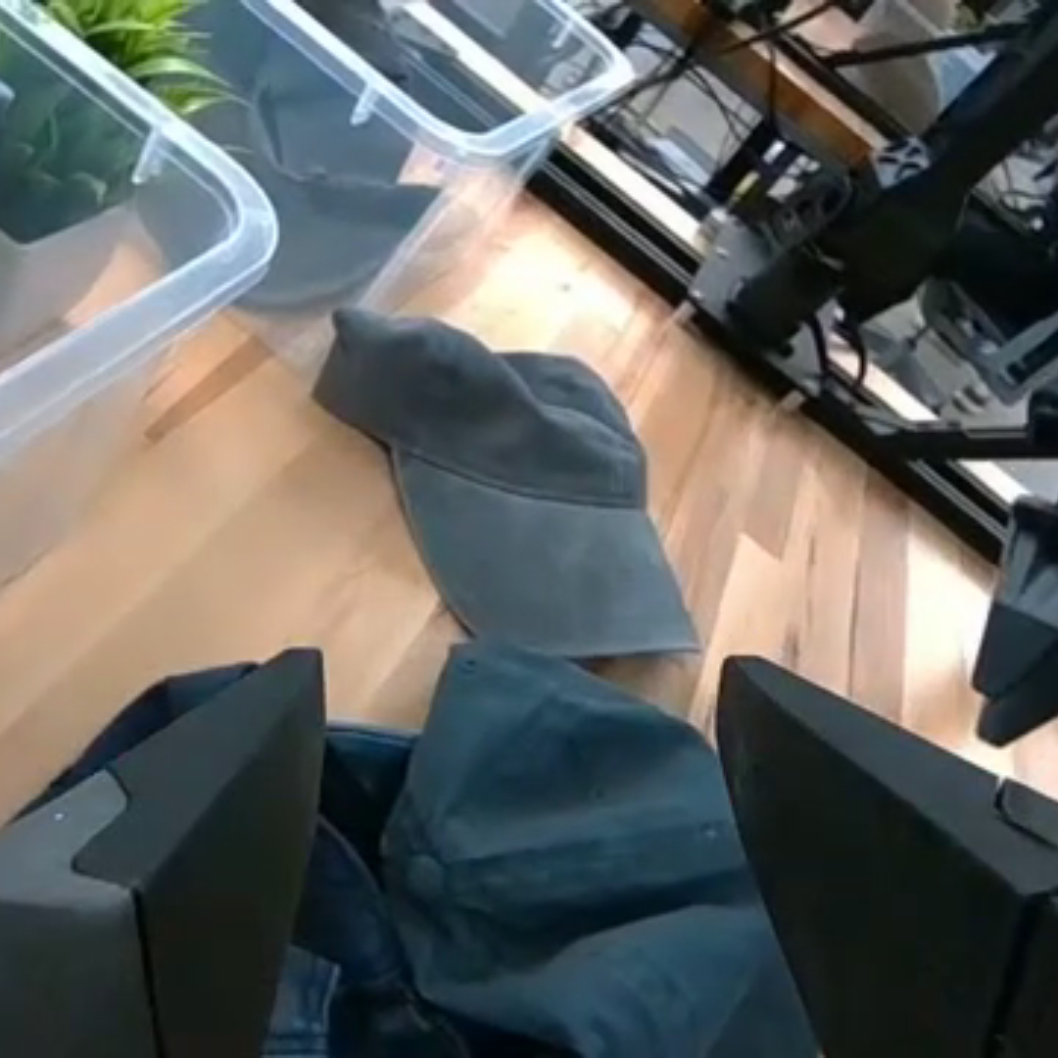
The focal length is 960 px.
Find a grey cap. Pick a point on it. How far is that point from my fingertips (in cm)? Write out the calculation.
Where the fingertips would meet: pixel (541, 704), depth ≈ 11.0 cm
Grey cap: pixel (518, 483), depth ≈ 44.0 cm
Forward = object depth - fingertip depth = 44.0 - 11.0 = 33.0 cm
Right of the fingertips ≈ 2.0 cm
Down from the fingertips ≈ -4.4 cm
Total distance = √(forward² + right² + down²) = √(33.0² + 2.0² + (-4.4)²) = 33.4 cm
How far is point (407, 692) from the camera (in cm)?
38.6
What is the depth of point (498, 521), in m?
0.435
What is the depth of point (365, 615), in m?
0.400
